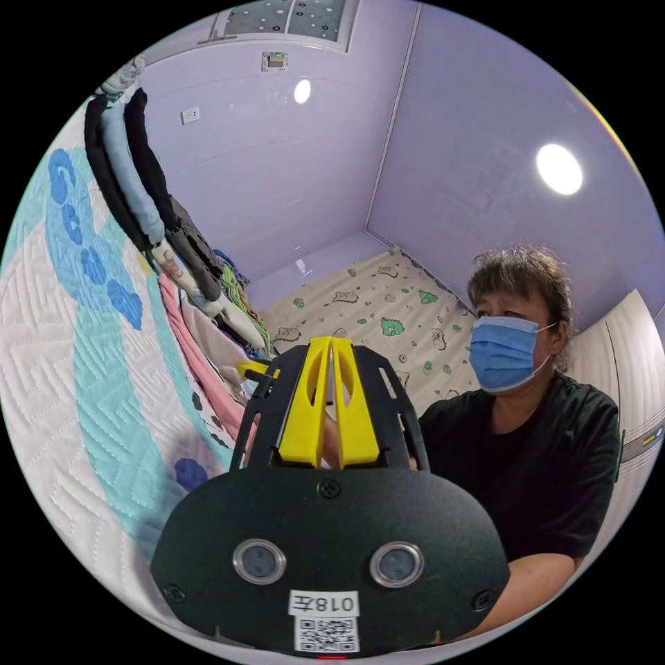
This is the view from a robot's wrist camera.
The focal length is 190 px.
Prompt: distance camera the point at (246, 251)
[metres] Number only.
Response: 1.88

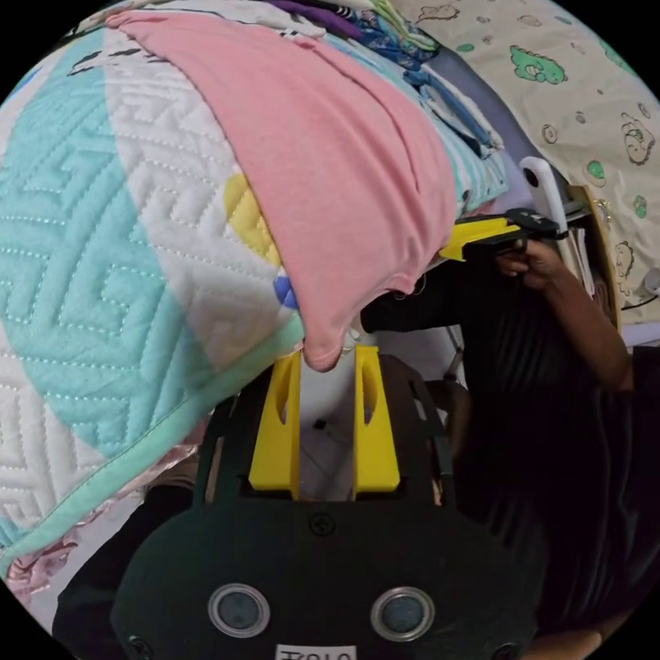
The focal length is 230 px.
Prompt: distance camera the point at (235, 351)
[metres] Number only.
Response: 0.14

